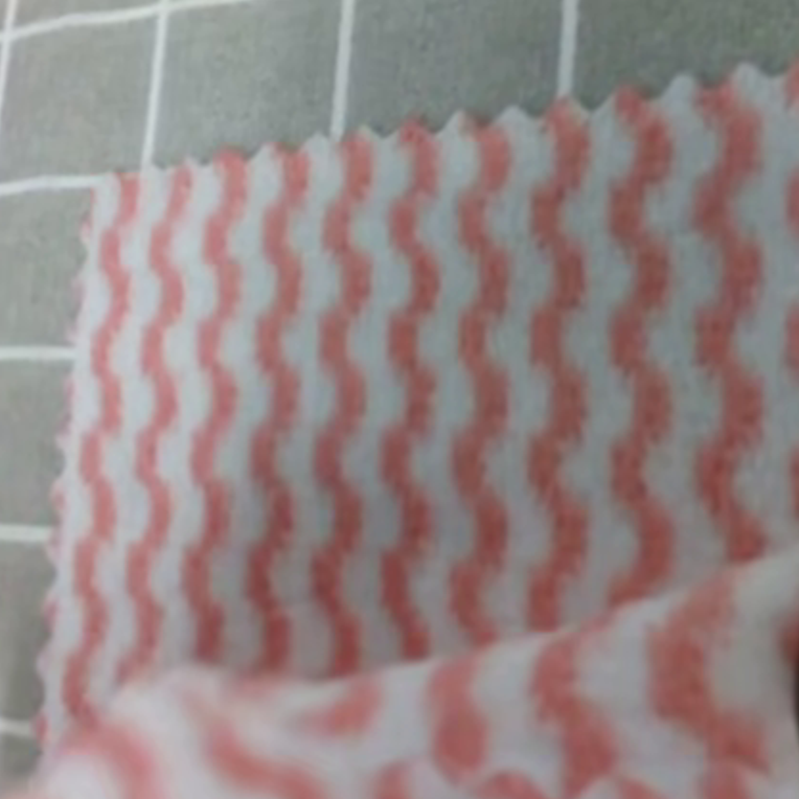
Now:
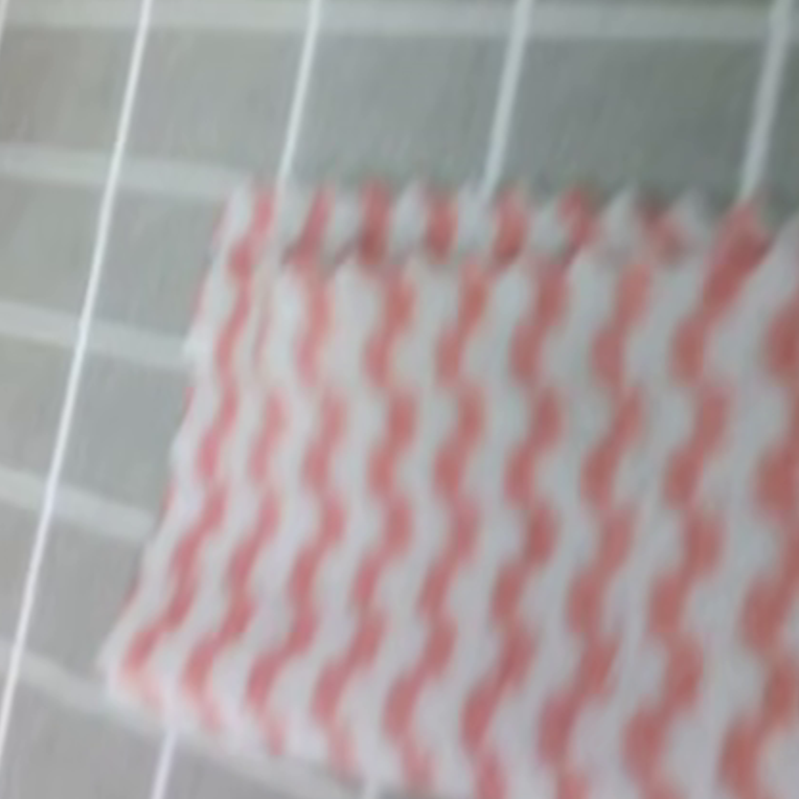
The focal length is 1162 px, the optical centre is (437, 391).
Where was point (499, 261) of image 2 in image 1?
[351, 197]
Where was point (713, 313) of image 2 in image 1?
[550, 201]
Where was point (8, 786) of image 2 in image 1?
out of view
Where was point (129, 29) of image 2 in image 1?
out of view
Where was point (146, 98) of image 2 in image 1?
[10, 124]
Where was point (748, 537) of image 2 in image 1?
[609, 397]
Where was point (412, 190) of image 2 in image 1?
[265, 154]
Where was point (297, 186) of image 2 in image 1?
[159, 171]
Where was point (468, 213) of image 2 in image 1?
[319, 161]
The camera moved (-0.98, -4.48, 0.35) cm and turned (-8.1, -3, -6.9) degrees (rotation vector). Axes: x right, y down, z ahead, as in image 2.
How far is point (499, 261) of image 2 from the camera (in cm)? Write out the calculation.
In image 1: (351, 197)
Lens distortion: small
Without the rotation = (351, 197) rotated by (8.1, 3, 6.9) degrees = (445, 18)
Parallax in y = 18 - 261 = -243 px
Pixels from centre = 18 - 391 = -373 px
Depth = (focal length * move down - pixels from centre * move ahead) / parallax = (1162 * (-4.48) - (-373) * 0.35) / (-243) = (-5205.76 - (-130.55)) / (-243) = -5075.21 / (-243) = 20.9 cm
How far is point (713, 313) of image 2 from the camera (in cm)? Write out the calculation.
In image 1: (550, 201)
Lens distortion: small
Without the rotation = (550, 201) rotated by (8.1, 3, 6.9) degrees = (650, 45)
Parallax in y = 45 - 313 = -268 px
Pixels from centre = 45 - 391 = -346 px
Depth = (focal length * move down - pixels from centre * move ahead) / parallax = (1162 * (-4.48) - (-346) * 0.35) / (-268) = (-5205.76 - (-121.1)) / (-268) = -5084.66 / (-268) = 19.0 cm
